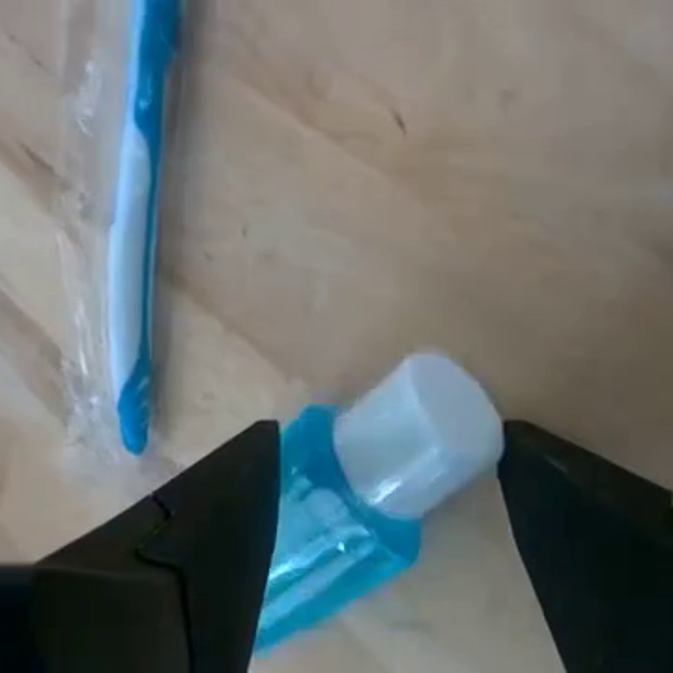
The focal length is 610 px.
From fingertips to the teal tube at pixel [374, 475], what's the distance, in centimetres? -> Around 0.7 cm to the teal tube at pixel [374, 475].
